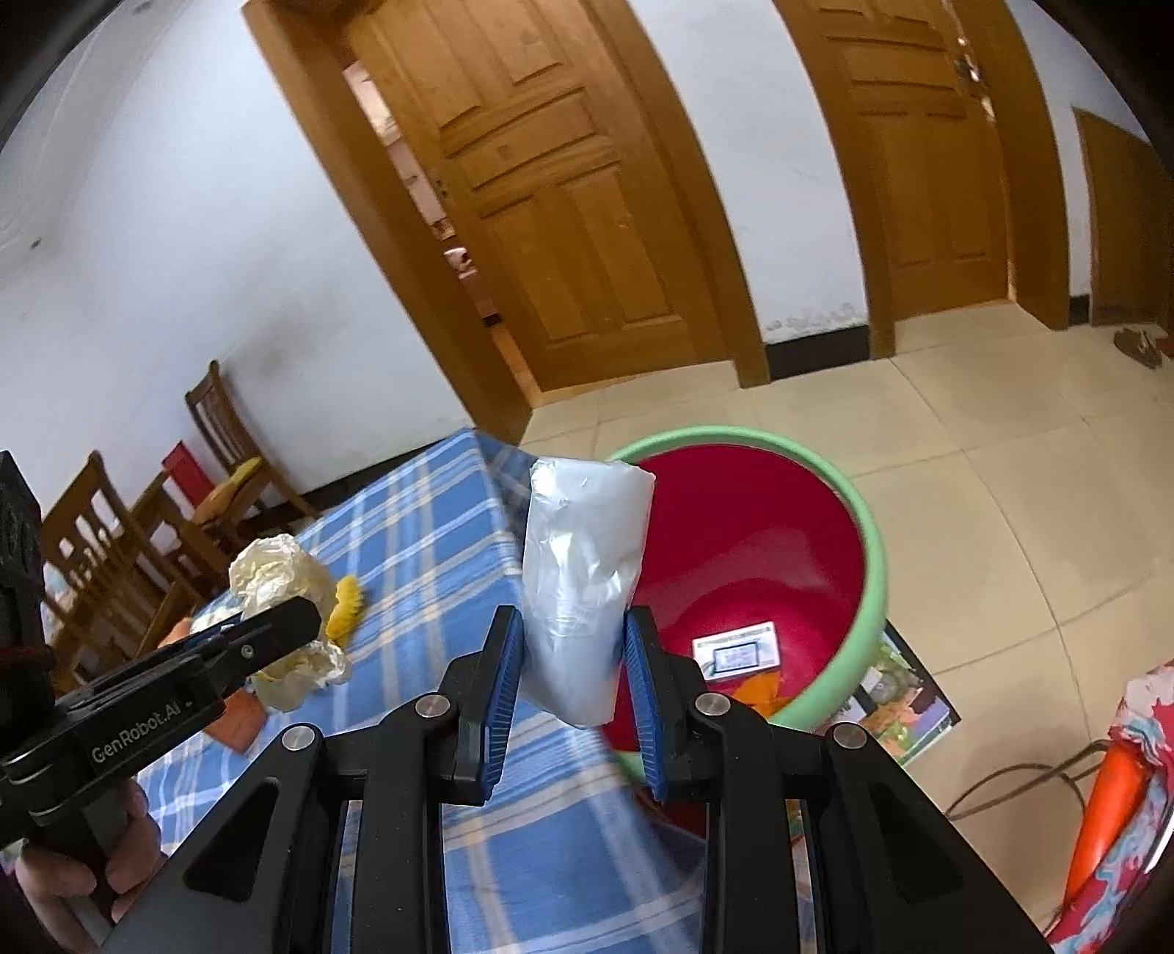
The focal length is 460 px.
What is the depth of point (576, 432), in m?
1.51
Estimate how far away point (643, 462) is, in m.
0.35
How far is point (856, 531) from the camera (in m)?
0.22
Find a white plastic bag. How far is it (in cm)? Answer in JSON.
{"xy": [588, 511], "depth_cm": 11.3}
